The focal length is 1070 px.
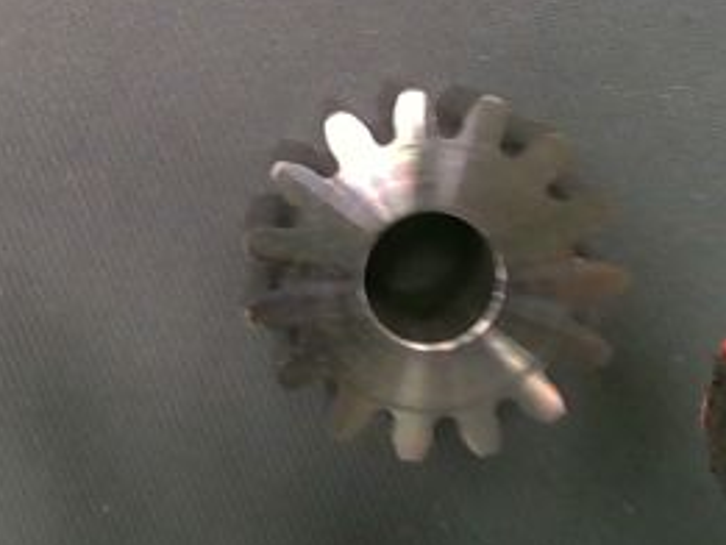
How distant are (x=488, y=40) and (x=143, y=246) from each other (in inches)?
2.12

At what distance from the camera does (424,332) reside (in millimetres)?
127

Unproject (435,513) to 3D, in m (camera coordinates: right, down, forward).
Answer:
(0.009, 0.032, 0.156)

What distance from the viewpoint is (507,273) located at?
124 mm

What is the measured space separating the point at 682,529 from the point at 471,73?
0.069m

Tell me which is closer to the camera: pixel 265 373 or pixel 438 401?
pixel 438 401

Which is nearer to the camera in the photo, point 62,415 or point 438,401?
point 438,401

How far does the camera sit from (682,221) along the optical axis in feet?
0.488

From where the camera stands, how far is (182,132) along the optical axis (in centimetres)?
14.2

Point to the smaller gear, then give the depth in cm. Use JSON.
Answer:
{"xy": [435, 273], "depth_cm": 13.4}

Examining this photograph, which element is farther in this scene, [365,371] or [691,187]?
[691,187]

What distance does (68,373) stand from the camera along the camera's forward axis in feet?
0.486

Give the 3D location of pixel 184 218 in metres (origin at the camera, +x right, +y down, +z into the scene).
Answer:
(-0.024, -0.007, 0.144)

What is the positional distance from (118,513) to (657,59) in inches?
3.78

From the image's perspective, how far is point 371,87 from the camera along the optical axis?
0.465 feet

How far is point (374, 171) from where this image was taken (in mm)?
121

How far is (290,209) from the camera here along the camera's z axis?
0.125m

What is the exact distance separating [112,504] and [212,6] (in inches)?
2.79
